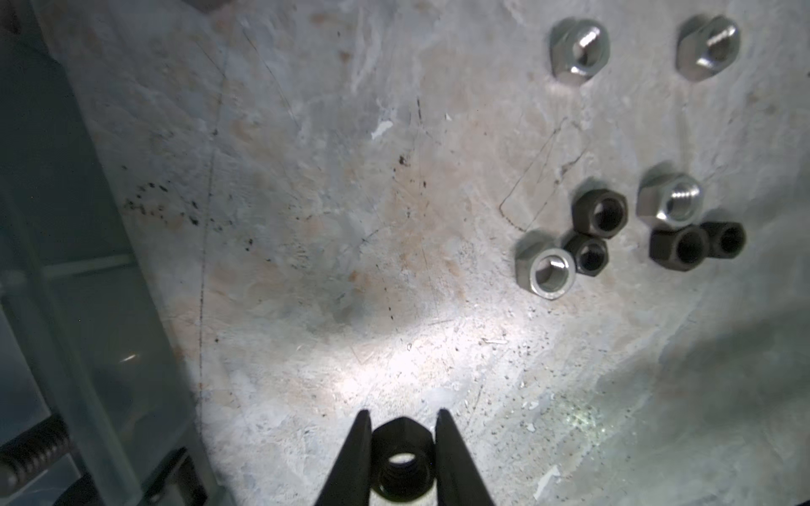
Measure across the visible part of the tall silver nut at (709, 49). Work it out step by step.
Real size: about 2.1 cm
Edge pixels: (696, 29), (722, 70)
Size in pixels = sqrt((722 - 696)^2 + (70 - 29)^2) = 49 px
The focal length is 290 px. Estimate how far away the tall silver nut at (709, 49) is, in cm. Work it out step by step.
Depth = focal length * real size / size in pixels = 290 * 2.1 / 49 = 12.4 cm
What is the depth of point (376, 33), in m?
0.127
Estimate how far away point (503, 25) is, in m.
0.131
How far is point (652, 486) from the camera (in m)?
0.173
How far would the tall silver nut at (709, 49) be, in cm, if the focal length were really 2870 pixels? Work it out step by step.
Depth = focal length * real size / size in pixels = 2870 * 2.1 / 49 = 123.0 cm
